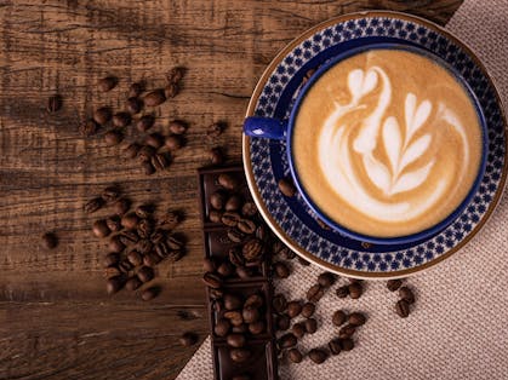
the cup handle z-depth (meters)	0.54
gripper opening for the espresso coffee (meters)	0.10
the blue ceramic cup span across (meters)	0.10
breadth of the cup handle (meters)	0.01
